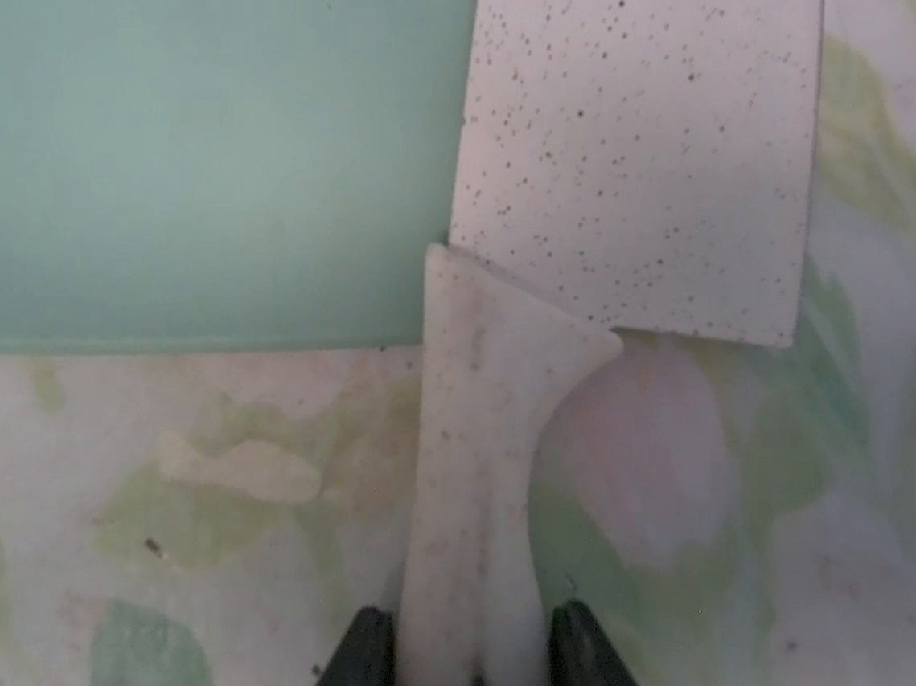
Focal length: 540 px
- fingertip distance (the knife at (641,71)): 101 mm.
